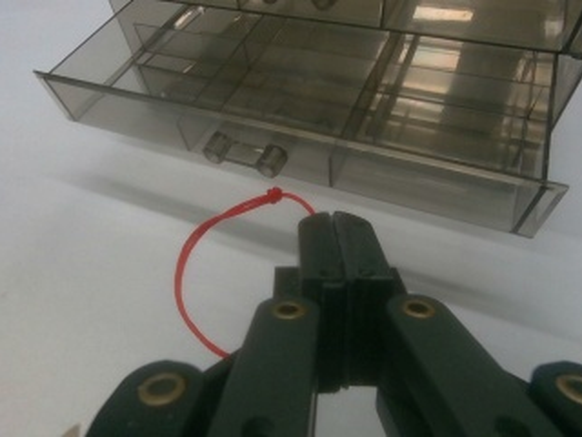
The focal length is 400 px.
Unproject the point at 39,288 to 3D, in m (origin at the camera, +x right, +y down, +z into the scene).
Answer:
(-0.121, 0.034, 0.191)

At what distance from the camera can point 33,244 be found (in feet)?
0.68

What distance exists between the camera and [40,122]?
0.27 metres

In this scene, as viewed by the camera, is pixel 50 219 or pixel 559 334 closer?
pixel 559 334

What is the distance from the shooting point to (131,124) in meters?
0.19

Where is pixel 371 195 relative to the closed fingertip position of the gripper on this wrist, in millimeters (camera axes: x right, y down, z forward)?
(23, -16, 48)

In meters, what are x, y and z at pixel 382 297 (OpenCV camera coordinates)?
(0.018, 0.016, 0.079)

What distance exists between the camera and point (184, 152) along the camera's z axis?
239 mm

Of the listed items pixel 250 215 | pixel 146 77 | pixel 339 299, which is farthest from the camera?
pixel 146 77

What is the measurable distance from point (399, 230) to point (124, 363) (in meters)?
0.14

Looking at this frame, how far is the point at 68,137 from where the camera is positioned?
0.26 m

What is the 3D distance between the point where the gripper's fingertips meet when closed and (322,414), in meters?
0.07

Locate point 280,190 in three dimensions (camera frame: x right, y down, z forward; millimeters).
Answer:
(-5, -15, 215)

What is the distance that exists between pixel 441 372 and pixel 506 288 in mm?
135

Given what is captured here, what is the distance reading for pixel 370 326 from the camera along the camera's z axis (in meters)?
0.08

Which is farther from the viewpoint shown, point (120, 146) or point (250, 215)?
point (120, 146)

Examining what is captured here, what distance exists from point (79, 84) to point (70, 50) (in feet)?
0.62

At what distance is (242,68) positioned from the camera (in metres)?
0.22

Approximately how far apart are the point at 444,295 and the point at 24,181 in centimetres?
24.2

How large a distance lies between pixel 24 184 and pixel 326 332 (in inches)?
9.10

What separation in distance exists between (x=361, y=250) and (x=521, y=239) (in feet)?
0.43

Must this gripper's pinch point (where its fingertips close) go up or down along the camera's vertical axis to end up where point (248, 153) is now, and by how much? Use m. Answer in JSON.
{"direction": "up", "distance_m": 0.033}

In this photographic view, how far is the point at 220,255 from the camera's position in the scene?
0.631 feet

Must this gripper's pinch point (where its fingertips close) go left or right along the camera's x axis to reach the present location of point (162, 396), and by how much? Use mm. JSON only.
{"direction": "left", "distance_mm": 28}

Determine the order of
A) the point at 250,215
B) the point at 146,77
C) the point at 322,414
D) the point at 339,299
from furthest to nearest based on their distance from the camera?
the point at 146,77 > the point at 250,215 > the point at 322,414 > the point at 339,299

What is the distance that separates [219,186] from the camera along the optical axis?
22.0 cm
